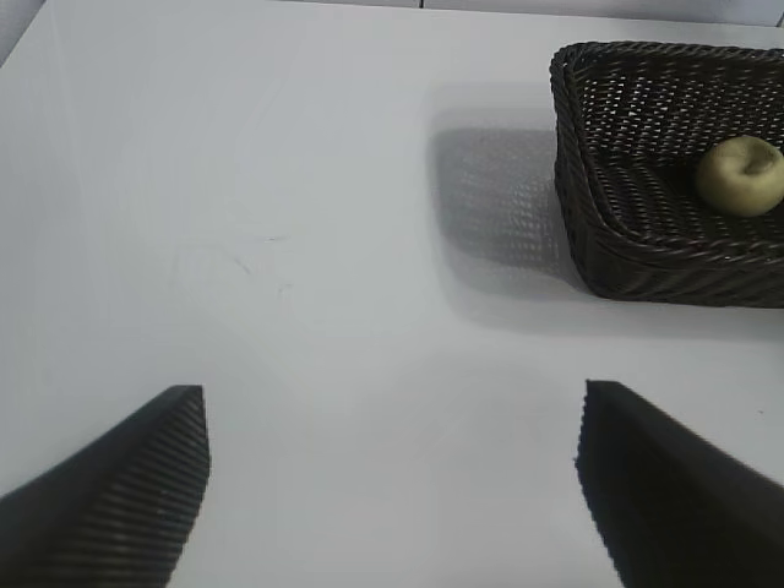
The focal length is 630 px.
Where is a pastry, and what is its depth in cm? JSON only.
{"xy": [740, 174], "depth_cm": 46.7}
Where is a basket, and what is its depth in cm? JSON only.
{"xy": [613, 221], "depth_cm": 36.6}
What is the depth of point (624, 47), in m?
0.461
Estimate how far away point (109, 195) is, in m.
0.443
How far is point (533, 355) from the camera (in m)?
0.385
